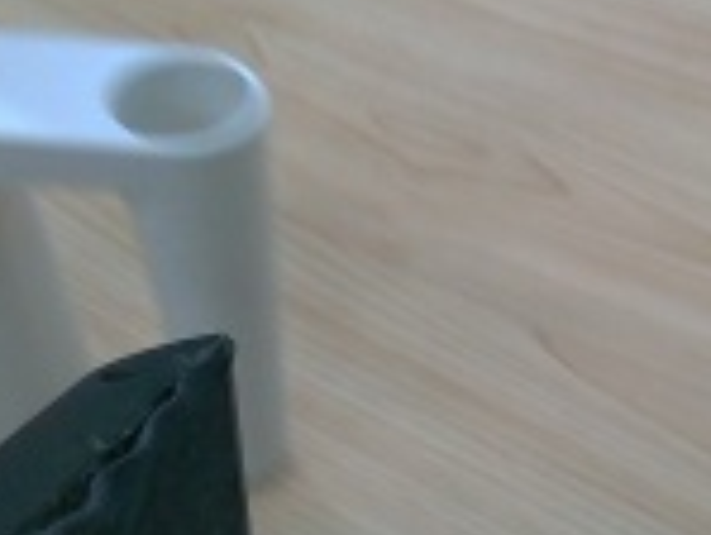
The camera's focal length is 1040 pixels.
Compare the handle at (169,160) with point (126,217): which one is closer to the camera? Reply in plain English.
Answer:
From the camera's viewpoint, the closer of the handle at (169,160) and point (126,217) is the handle at (169,160).
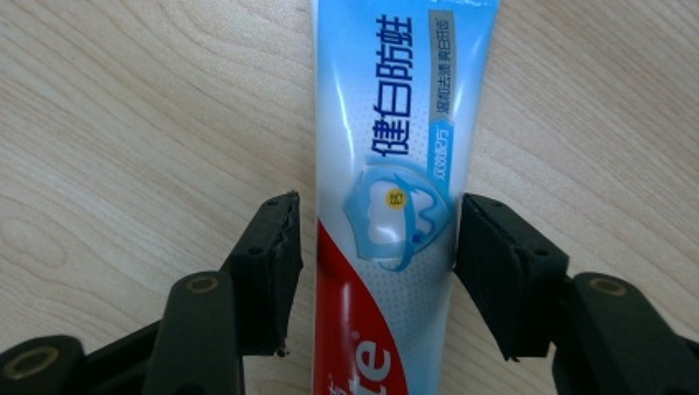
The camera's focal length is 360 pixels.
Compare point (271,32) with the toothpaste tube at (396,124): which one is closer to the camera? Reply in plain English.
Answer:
From the camera's viewpoint, the closer of point (271,32) and the toothpaste tube at (396,124) is the toothpaste tube at (396,124).
